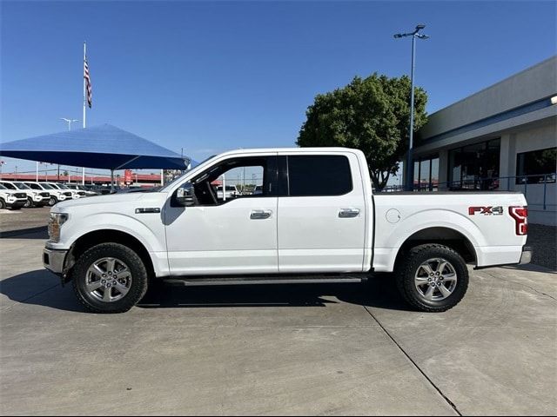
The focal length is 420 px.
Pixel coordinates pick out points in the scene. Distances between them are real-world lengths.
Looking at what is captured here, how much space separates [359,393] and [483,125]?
18.4m

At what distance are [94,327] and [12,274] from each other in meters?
3.84

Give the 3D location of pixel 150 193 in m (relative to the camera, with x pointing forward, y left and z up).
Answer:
(5.23, 1.59, 0.19)

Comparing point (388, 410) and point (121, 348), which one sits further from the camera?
point (121, 348)

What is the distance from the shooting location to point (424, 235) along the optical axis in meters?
5.36

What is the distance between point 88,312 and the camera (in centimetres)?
532

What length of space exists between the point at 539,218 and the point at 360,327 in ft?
44.1

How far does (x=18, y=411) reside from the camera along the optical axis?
309 cm

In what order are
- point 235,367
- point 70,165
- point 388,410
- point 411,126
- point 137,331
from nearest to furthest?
point 388,410 → point 235,367 → point 137,331 → point 70,165 → point 411,126

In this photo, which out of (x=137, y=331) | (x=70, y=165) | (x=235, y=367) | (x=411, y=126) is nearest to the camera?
(x=235, y=367)

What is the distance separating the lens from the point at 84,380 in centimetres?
354

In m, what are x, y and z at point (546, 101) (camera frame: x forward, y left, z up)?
(14.37, -9.18, 3.67)

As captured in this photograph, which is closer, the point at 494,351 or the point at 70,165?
the point at 494,351

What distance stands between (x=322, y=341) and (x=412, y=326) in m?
1.19

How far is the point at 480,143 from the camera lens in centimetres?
2103

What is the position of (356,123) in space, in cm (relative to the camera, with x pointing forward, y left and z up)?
(2488, -461, 502)

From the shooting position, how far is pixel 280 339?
4434 millimetres

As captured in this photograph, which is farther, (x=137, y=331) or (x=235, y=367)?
(x=137, y=331)

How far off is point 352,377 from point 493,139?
62.7 ft

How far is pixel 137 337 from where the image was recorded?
4.51 metres

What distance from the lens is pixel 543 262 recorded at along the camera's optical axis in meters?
8.68

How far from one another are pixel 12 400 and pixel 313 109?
28.4 meters

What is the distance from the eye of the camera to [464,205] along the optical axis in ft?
17.1
